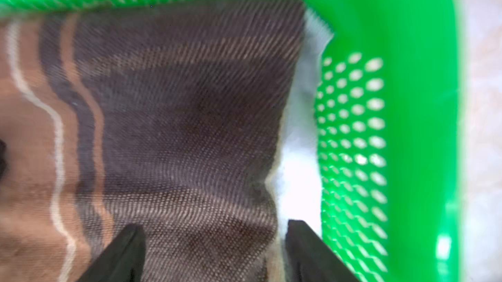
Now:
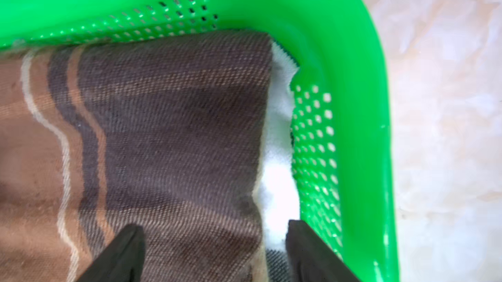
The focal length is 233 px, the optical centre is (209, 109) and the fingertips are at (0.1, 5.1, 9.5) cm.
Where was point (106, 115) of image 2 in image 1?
[106, 92]
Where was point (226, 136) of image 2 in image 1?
[241, 116]
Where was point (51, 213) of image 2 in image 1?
[44, 197]
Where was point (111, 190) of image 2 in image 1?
[109, 174]
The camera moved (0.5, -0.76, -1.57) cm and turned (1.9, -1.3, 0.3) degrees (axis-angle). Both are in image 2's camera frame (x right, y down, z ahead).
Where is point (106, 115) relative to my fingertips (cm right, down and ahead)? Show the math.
Match in image 1: (106, 92)
Lens distortion: small, but non-square pixels can throw off triangulation
Depth ~ 14.6 cm
Right of the camera = (x - centre x) * depth / focal length = (106 - 209) * 14.6 / 233 = -6.5 cm
Down from the camera = (y - centre y) * depth / focal length = (115 - 109) * 14.6 / 233 = 0.4 cm
From the fingertips = (right, down, depth) - fingertips = (-6.5, 0.4, 14.6) - (0.1, 5.1, 9.5) = (-6.6, -4.7, 5.1) cm
Is that point where the fingertips would close? no
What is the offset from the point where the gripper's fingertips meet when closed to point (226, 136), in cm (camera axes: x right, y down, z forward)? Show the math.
Match in image 1: (241, 116)
Lens distortion: small, but non-square pixels can throw off triangulation
Depth ~ 13.4 cm
Right of the camera ~ 1.0 cm
Down from the camera ~ 1.4 cm
From the fingertips = (right, down, depth) - fingertips = (1.0, 1.4, 13.4) - (0.1, 5.1, 9.5) = (0.9, -3.7, 3.9) cm
Is that point where the fingertips would close? no
